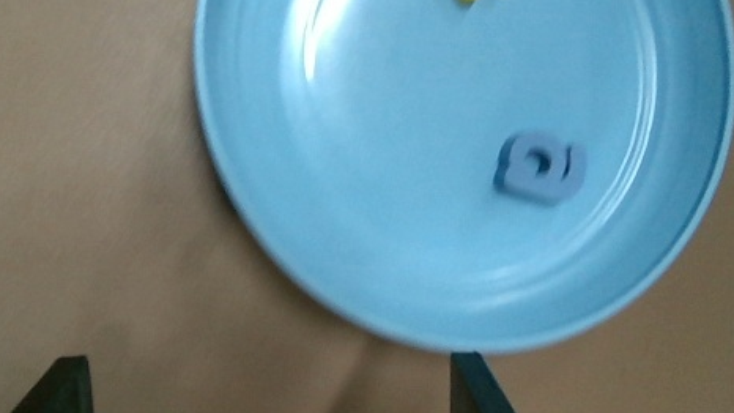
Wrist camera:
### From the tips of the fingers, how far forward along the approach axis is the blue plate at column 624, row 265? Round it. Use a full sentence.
Only counting the approach direction, the blue plate at column 624, row 265 is forward of the fingertip plane by 5 centimeters.

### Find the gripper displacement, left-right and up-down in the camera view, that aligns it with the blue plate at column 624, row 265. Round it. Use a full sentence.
For a straight-on approach to the blue plate at column 624, row 265, shift the end effector 12 centimeters right and 1 centimeter up.

